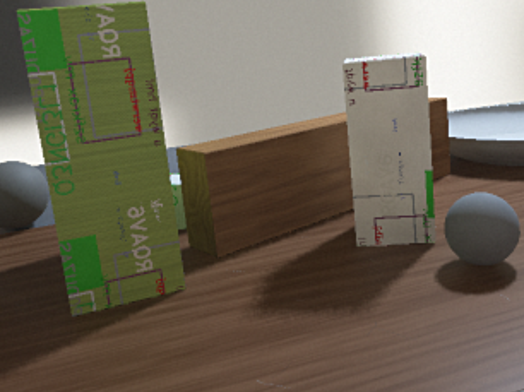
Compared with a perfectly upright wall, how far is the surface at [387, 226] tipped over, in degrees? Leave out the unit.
0
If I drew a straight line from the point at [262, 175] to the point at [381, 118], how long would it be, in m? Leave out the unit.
0.090
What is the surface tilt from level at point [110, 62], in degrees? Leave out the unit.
90
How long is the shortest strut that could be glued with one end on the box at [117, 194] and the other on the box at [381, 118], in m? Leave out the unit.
0.110
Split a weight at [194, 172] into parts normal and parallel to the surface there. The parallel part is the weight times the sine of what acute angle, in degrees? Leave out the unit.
90
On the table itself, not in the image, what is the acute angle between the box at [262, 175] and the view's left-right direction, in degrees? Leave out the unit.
37
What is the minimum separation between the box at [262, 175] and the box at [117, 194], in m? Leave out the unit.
0.017
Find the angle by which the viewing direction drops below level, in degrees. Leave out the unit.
15
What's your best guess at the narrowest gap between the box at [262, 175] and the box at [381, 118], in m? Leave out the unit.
0.027
